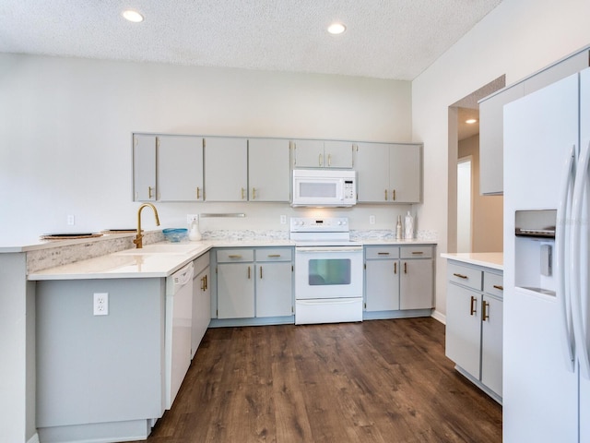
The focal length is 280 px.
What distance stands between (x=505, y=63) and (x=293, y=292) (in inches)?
112

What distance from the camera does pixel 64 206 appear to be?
3.25m

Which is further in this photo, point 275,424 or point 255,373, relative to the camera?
point 255,373

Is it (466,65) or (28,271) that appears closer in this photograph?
(28,271)

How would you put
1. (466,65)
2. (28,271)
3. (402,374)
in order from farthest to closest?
(466,65) → (402,374) → (28,271)

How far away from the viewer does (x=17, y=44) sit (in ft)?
9.82

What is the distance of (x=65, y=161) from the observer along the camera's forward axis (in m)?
3.25

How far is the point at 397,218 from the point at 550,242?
251cm

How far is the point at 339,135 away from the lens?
3.66 metres

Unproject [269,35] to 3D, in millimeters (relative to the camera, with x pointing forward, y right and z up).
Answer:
(2779, -254, 1859)

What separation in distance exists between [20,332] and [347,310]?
8.60ft

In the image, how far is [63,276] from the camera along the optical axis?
136 cm

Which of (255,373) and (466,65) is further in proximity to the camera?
(466,65)

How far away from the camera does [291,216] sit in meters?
3.57

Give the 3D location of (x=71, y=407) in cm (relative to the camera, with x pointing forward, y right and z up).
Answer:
(141, -113, -94)

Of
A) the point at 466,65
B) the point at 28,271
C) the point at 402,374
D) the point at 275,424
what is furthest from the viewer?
the point at 466,65

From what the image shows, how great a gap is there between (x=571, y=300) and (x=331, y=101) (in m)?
3.26

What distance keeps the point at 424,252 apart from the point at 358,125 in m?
1.83

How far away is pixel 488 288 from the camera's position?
176 cm

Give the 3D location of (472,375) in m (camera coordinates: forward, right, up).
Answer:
(1.90, 1.21, -1.05)

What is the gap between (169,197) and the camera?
3.11 meters

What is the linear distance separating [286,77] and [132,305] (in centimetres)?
318

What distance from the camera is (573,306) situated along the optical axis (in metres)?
0.97
